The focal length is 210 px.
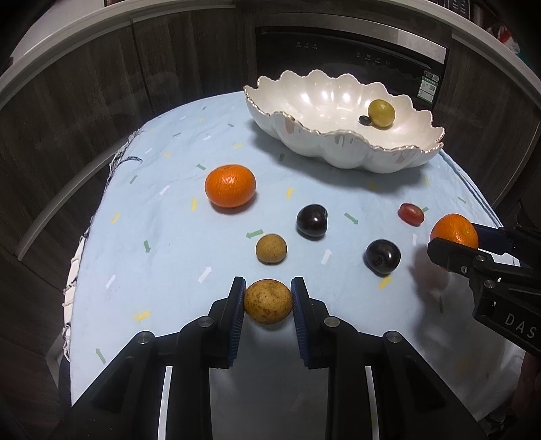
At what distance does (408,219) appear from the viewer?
17.5 cm

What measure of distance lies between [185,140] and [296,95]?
0.673 ft

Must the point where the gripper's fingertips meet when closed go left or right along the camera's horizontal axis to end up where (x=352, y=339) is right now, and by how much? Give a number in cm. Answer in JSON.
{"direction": "right", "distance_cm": 3.0}

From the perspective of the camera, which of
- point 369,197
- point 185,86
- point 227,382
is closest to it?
point 227,382

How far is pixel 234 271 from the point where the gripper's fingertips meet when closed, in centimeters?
3.8

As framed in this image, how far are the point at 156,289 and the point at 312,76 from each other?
41.0 centimetres

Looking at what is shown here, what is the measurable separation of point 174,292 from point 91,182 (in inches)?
19.94

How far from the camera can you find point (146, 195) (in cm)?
21.0

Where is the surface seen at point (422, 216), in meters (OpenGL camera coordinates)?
(0.159, 0.016, -0.169)

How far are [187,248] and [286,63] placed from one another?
665 millimetres

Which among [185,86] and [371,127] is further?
[185,86]

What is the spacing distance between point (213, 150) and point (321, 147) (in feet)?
0.481

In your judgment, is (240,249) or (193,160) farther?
(193,160)

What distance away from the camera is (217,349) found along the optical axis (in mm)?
64

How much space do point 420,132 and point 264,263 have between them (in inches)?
11.73

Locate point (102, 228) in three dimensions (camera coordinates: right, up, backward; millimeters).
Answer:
(-186, 3, -181)

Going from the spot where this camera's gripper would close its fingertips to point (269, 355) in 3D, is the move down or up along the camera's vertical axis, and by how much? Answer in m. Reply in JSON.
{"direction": "down", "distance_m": 0.047}

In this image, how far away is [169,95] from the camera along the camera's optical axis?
1.497ft

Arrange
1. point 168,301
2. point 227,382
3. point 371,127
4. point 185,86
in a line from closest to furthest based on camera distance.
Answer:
point 227,382 → point 168,301 → point 371,127 → point 185,86

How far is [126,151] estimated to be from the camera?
26.9 cm

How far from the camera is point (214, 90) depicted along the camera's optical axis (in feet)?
1.843

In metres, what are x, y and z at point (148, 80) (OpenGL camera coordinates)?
(-0.313, 0.399, -0.372)

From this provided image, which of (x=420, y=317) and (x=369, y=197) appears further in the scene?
(x=369, y=197)

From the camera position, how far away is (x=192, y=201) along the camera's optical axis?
0.202 m

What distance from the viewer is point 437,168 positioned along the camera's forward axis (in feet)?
0.752

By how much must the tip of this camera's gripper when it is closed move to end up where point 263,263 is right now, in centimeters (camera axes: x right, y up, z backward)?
(-0.2, 1.0, -3.1)

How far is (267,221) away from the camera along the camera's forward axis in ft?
0.612
